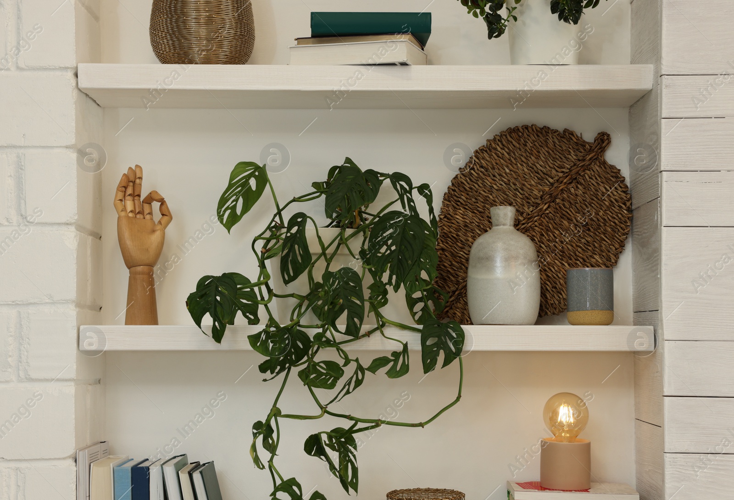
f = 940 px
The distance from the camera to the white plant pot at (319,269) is 1.7 m.
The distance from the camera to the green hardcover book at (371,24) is 1.7 m.
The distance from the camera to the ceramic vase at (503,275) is 1.7 m.
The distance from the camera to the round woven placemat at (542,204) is 1.8 m.
